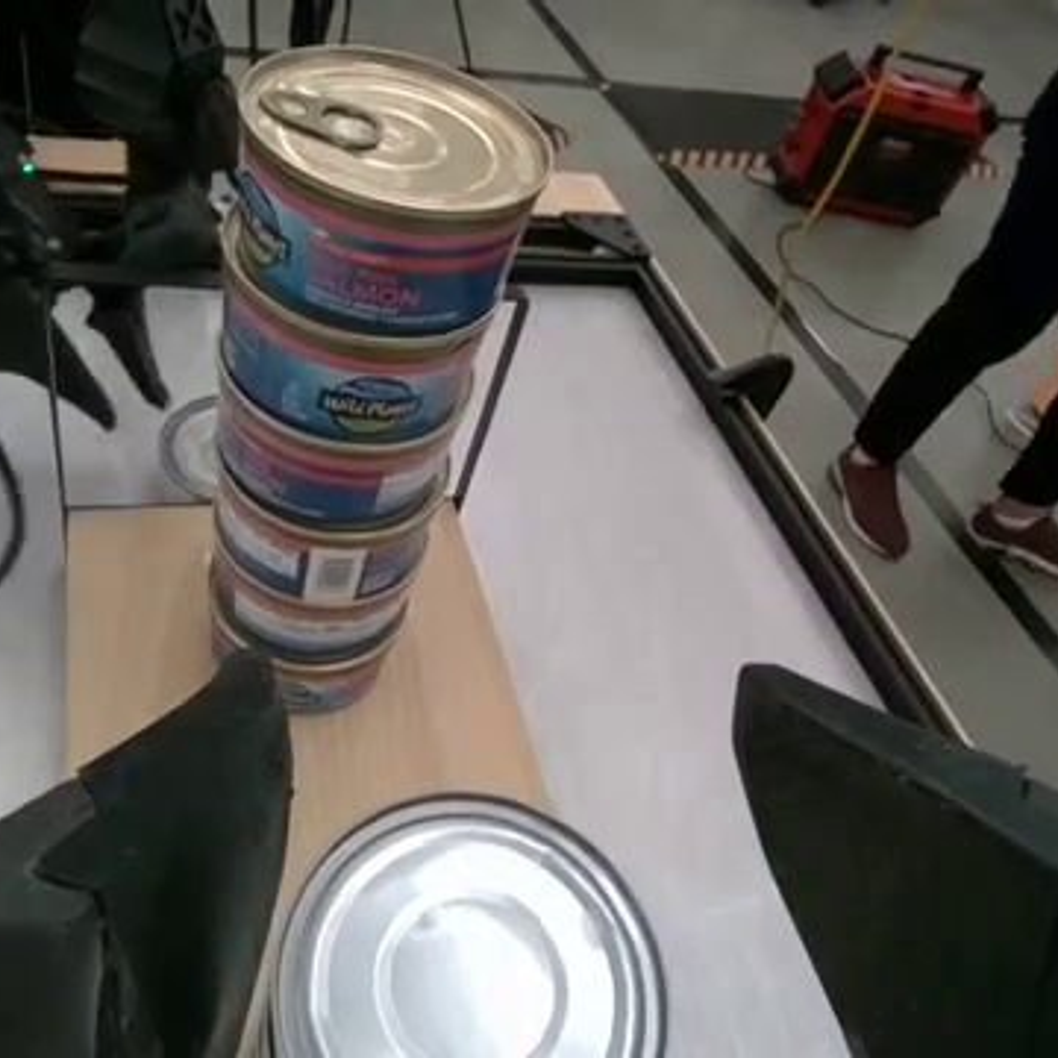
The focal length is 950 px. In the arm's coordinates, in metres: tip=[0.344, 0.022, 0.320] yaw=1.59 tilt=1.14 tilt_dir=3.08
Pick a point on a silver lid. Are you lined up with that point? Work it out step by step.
Silver lid: pixel (465, 950)
Going straight down, the gripper lands at: (368, 1037)
Offset right in the picture ≈ 0.020 m
Offset up in the picture ≈ 0.019 m
Picture right, in the arm's axes = (cos(yaw), sin(yaw)) = (cos(1.59), sin(1.59)) = (-0.019, 1.000)
Picture up, in the arm's axes = (-sin(yaw), cos(yaw)) = (-1.000, -0.019)
Move = offset right × picture right + offset up × picture up = 0.020 × (-0.019, 1.000) + 0.019 × (-1.000, -0.019) = (-0.019, 0.020) m
Target = tip + move = (0.344, 0.022) + (-0.019, 0.020) = (0.325, 0.042) m
Distance to move = √((-0.019)² + 0.020²) = 0.028 m
Lined up (within 0.02 m)? 0.028 ≥ 0.02, so no
